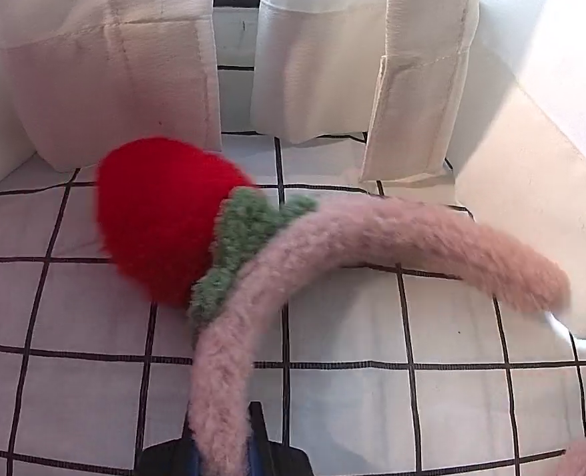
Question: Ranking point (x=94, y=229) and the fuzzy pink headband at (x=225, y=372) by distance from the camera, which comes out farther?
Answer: Ranking point (x=94, y=229) and the fuzzy pink headband at (x=225, y=372) by depth, the farther comes out as point (x=94, y=229).

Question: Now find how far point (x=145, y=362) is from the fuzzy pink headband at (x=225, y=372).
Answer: The straight-line distance between the fuzzy pink headband at (x=225, y=372) and point (x=145, y=362) is 39 millimetres.

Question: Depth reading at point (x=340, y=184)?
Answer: Seen from the camera, point (x=340, y=184) lies at a depth of 187 millimetres.

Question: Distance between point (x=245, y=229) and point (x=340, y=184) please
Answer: The distance from point (x=245, y=229) to point (x=340, y=184) is 69 millimetres.

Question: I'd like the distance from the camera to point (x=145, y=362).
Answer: The estimated depth of point (x=145, y=362) from the camera is 128 millimetres.

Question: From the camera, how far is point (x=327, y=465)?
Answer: In this image, the depth of point (x=327, y=465) is roughly 117 millimetres.

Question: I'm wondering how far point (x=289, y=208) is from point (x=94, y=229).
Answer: The distance from point (x=94, y=229) to point (x=289, y=208) is 81 millimetres.

